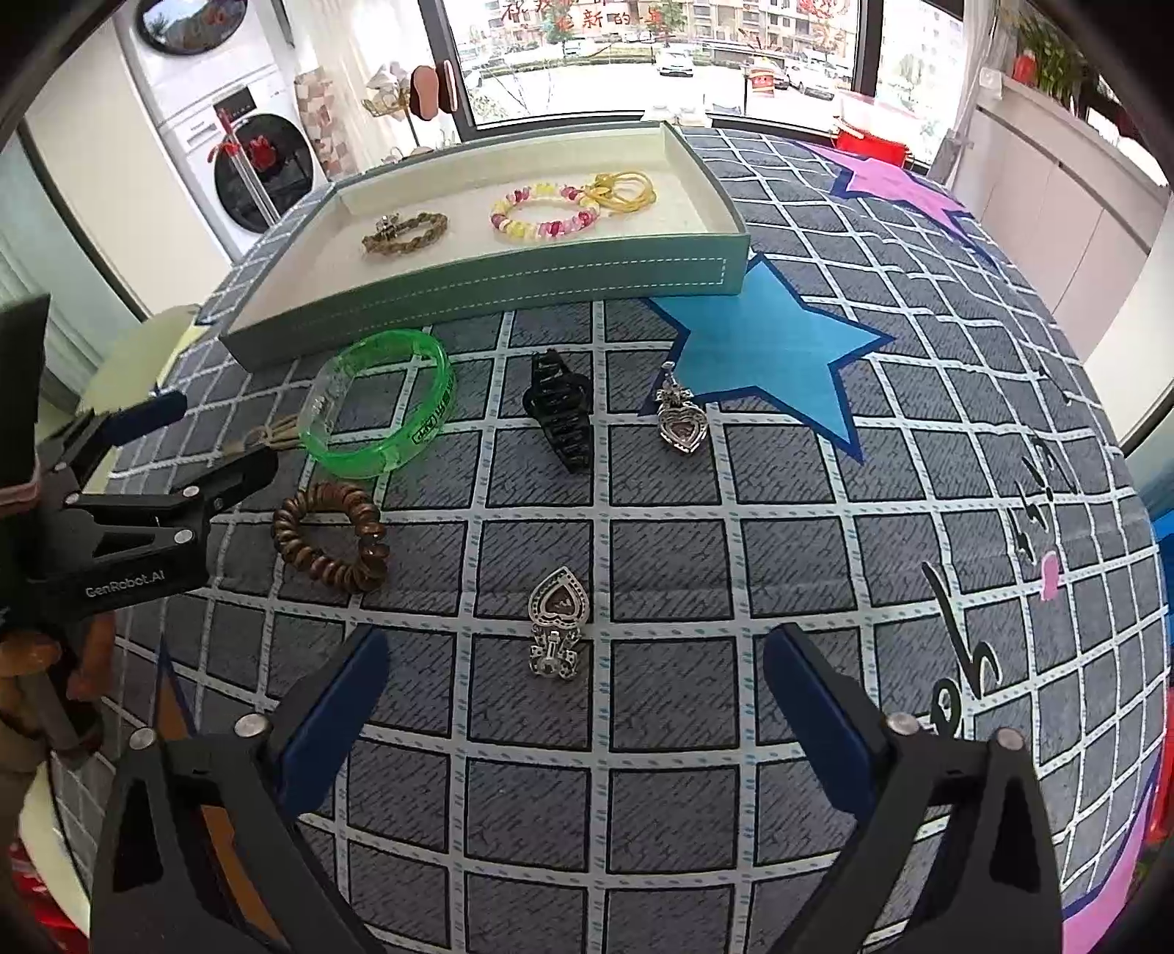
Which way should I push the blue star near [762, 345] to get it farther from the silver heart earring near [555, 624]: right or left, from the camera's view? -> Right
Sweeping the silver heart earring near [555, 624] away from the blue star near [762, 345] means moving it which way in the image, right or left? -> Left
